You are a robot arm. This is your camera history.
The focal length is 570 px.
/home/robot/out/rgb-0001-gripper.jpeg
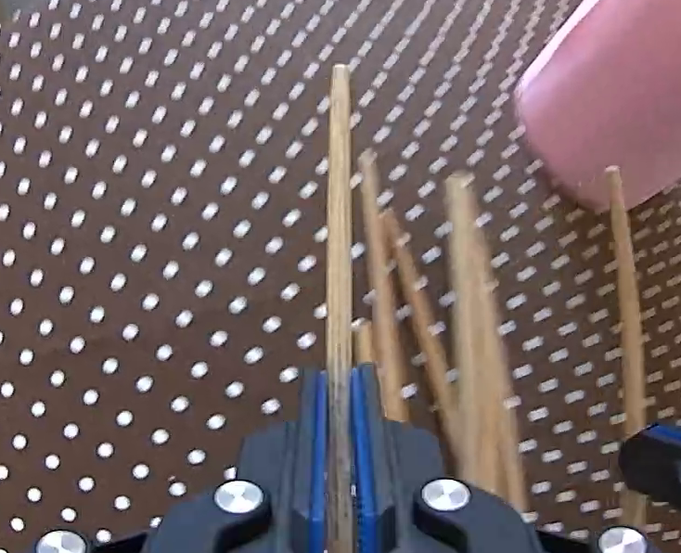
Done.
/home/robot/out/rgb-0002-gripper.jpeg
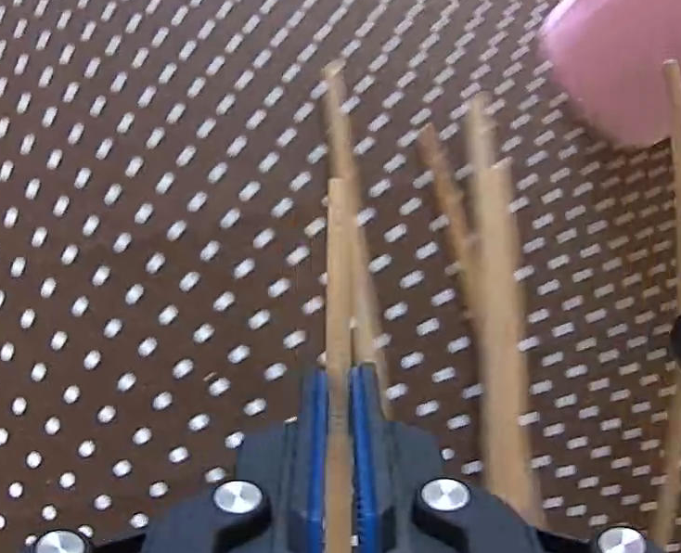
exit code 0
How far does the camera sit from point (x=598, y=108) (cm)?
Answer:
21.9 centimetres.
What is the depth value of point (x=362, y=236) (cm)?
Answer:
18.4 centimetres.
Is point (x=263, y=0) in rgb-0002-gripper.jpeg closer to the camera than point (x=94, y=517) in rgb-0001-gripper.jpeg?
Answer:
No.
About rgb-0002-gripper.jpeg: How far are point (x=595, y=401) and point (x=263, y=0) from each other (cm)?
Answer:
19.5 centimetres.
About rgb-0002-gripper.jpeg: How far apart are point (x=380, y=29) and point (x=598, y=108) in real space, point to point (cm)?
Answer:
9.9 centimetres.
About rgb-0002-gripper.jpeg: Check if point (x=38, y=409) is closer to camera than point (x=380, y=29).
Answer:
Yes.
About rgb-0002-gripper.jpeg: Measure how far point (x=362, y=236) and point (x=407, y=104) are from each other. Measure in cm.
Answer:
5.6 centimetres.
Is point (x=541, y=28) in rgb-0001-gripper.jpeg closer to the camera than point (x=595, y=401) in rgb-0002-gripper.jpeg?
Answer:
No.
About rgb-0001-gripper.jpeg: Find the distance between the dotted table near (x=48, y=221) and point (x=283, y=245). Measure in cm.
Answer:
7.9 centimetres.
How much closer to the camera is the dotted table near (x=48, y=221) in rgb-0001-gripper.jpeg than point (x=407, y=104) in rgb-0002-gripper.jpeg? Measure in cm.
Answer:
3.4 centimetres.
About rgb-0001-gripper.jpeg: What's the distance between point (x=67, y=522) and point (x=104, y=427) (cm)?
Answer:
3.2 centimetres.
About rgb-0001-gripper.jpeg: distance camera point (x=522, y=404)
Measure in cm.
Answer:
18.9 centimetres.
